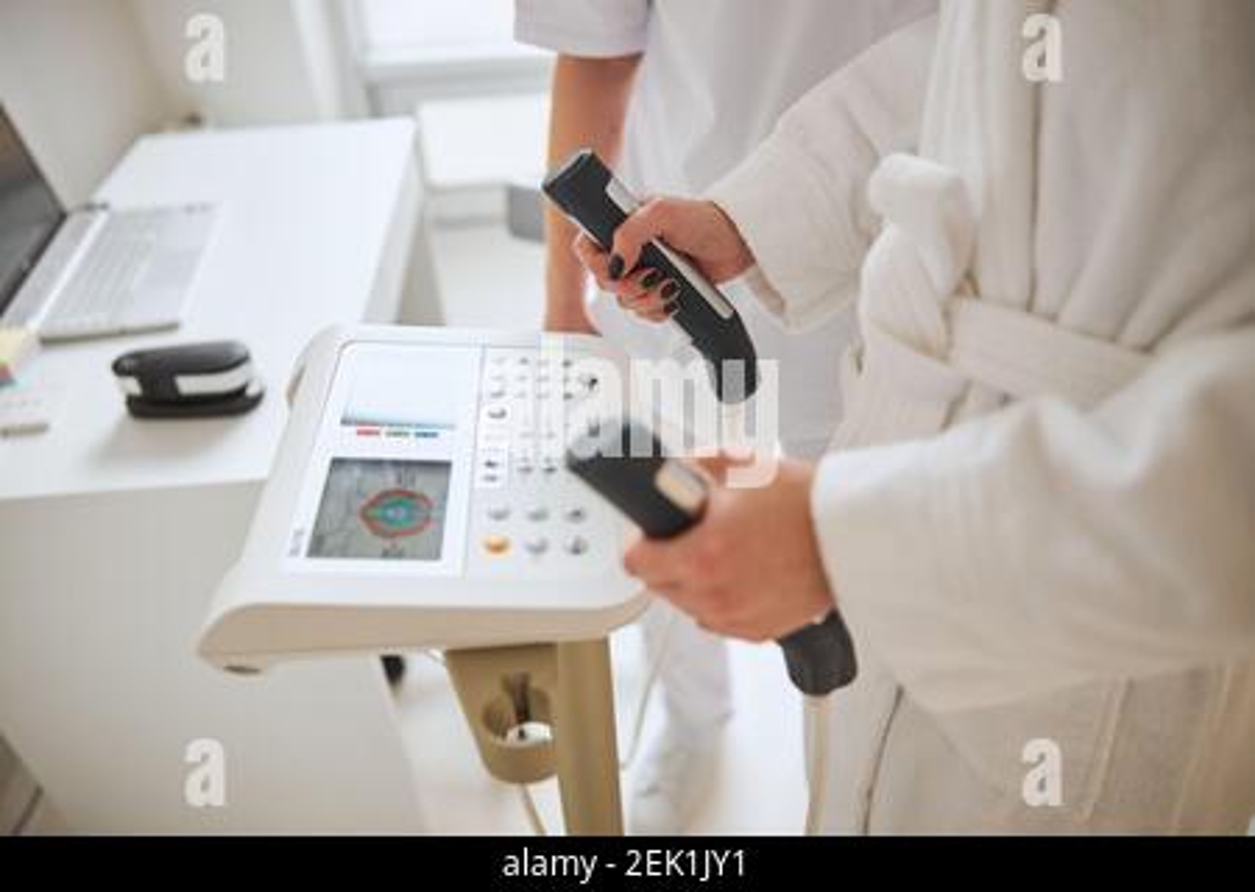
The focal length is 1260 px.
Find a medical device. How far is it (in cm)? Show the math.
Location: (450, 539)
Endpoints: (333, 333), (612, 829)
Span in the image = √((612 − 333)² + (829 − 333)²) = 569 px
Actual span ≈ 39.8 cm
Distance = focal length × actual span / span in the image = 1260 × 39.8 / 569 = 88.1 cm
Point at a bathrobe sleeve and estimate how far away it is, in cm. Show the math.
Location: (826, 177)
Endpoints: (765, 305), (927, 18)
Span in the image = √((927 − 765)² + (305 − 18)²) = 330 px
Actual span ≈ 26.2 cm
Distance = focal length × actual span / span in the image = 1260 × 26.2 / 330 = 100.0 cm
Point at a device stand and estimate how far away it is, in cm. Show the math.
Location: (548, 723)
Endpoints: (489, 648), (620, 834)
Span in the image = √((620 − 489)² + (834 − 648)²) = 228 px
Actual span ≈ 17.5 cm
Distance = focal length × actual span / span in the image = 1260 × 17.5 / 228 = 96.7 cm
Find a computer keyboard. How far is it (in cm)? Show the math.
Location: (132, 274)
Endpoints: (43, 338), (213, 210)
Span in the image = √((213 − 43)² + (338 − 210)²) = 213 px
Actual span ≈ 24.9 cm
Distance = focal length × actual span / span in the image = 1260 × 24.9 / 213 = 147.3 cm
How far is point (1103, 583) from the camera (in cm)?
70.7
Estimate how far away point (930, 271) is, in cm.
82.7
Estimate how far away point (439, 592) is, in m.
0.813
